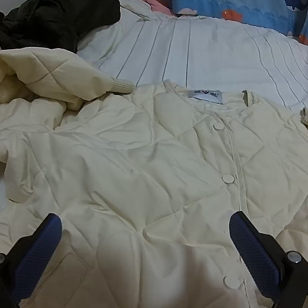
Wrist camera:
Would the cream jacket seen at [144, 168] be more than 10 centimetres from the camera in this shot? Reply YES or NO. YES.
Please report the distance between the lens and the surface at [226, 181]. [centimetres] 18.3
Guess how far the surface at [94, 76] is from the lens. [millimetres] 241
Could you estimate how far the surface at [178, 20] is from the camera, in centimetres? 65.1
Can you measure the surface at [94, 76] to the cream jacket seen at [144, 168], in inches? 5.6
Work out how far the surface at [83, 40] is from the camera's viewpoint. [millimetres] 521
